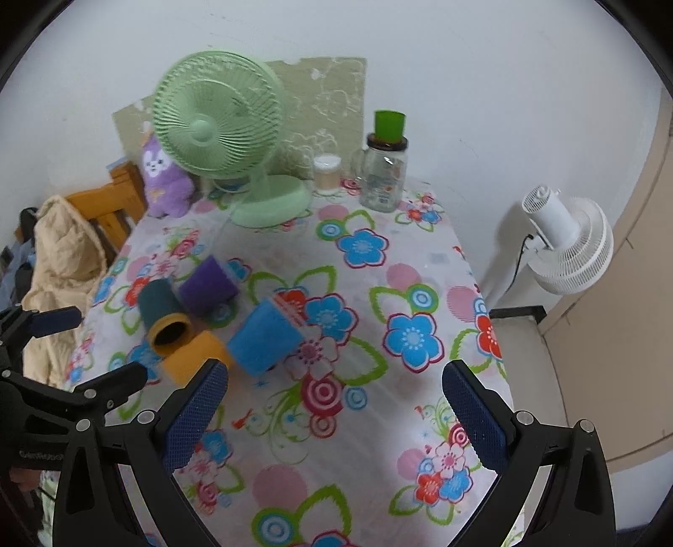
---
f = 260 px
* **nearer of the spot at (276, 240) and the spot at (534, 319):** The spot at (276, 240)
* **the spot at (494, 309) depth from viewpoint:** 110 cm
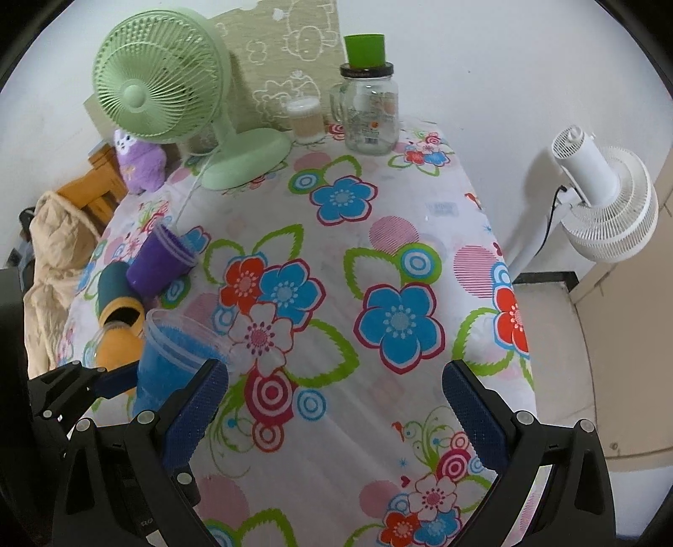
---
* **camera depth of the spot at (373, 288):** 25 cm
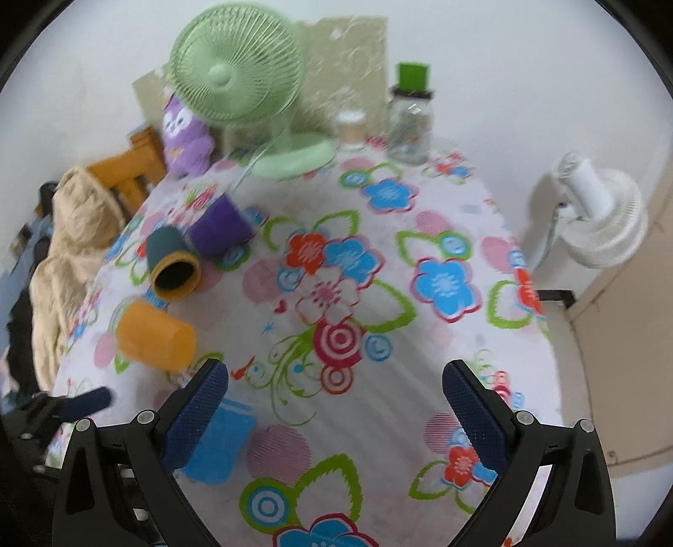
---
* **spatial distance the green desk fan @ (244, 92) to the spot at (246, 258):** 24 cm
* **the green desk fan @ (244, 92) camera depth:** 26 cm
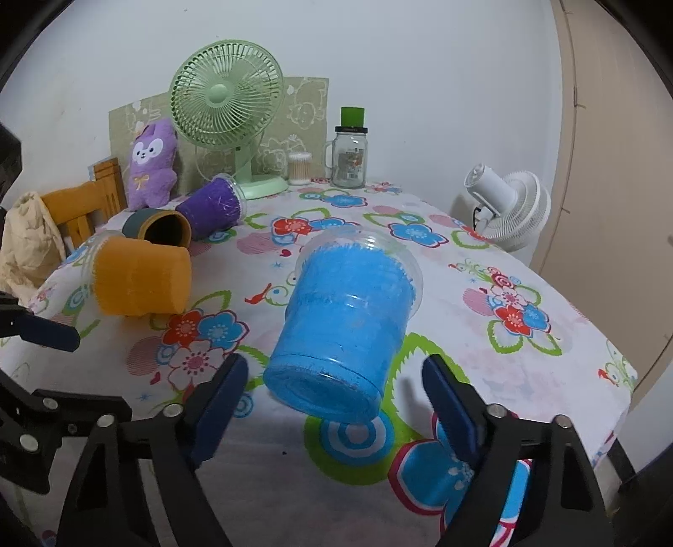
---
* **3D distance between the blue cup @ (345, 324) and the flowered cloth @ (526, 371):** 15 cm
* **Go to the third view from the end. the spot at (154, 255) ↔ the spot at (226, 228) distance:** 11 cm
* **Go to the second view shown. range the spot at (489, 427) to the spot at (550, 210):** 57 cm
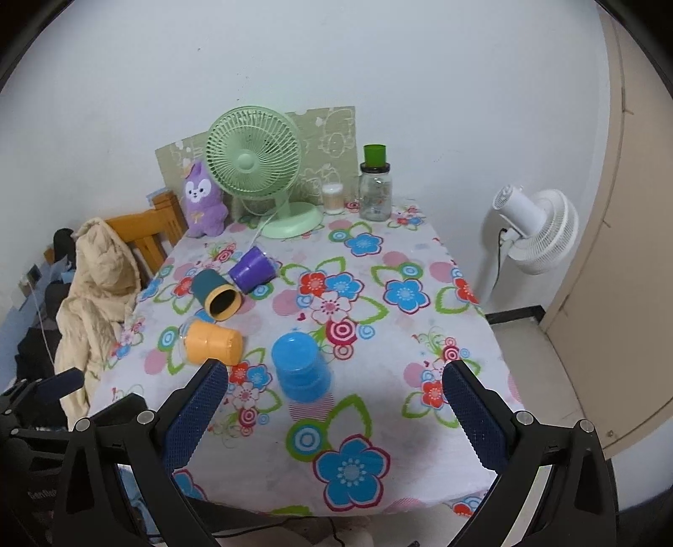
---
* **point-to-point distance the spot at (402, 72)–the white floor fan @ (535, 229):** 57 cm
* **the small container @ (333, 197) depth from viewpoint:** 65 cm
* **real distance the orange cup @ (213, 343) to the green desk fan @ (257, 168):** 34 cm
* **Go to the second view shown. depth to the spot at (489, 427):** 7 cm
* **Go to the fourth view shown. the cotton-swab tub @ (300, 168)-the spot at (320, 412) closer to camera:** The spot at (320, 412)
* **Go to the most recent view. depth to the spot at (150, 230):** 70 cm
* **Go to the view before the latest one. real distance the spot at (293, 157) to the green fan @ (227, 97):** 24 cm
